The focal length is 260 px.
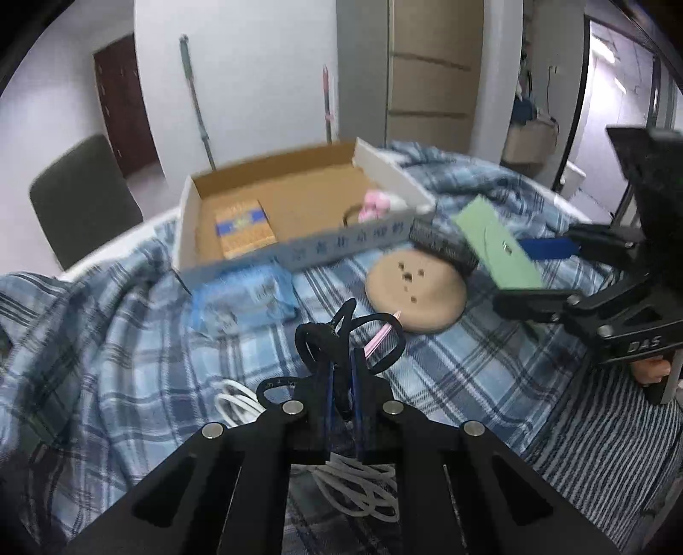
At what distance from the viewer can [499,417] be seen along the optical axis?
141mm

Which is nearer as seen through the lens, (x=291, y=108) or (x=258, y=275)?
(x=258, y=275)

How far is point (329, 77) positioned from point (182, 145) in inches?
32.45

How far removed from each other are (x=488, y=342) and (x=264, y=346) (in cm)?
17.4

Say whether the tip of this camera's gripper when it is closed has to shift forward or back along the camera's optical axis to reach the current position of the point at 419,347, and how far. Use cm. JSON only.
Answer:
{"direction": "forward", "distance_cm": 5.2}

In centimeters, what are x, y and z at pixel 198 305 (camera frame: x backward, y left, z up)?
(-17.9, 10.9, -1.3)

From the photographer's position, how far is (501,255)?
14.6 cm

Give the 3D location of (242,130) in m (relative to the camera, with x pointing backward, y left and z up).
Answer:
(-1.069, 0.494, 0.784)

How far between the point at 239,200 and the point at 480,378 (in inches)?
13.03

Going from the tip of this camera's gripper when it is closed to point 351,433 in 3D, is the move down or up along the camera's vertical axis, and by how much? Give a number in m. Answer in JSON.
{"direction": "down", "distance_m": 0.052}

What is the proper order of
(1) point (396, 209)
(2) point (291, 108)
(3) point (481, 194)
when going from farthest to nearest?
1. (2) point (291, 108)
2. (3) point (481, 194)
3. (1) point (396, 209)

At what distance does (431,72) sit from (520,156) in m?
1.204

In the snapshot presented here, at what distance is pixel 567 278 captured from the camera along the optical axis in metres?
0.232

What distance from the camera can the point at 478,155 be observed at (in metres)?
1.320

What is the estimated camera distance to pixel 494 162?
139.4 centimetres

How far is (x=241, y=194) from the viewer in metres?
0.321

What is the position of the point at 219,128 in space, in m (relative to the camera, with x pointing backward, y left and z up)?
(-1.002, 0.595, 0.778)

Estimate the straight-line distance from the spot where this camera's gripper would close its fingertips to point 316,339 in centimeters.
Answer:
1.5

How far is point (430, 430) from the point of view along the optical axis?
0.223ft

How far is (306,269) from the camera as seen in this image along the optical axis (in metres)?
0.236

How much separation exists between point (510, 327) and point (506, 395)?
0.064 metres

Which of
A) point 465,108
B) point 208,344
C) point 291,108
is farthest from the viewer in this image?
point 291,108

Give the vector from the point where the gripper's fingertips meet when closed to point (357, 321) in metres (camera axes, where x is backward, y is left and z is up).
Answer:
(-0.030, -0.010, 0.015)

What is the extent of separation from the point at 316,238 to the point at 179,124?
1.243 metres

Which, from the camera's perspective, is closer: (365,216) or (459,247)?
(459,247)

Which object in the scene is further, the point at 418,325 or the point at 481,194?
the point at 481,194

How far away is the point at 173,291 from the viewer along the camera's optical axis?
8.67 inches
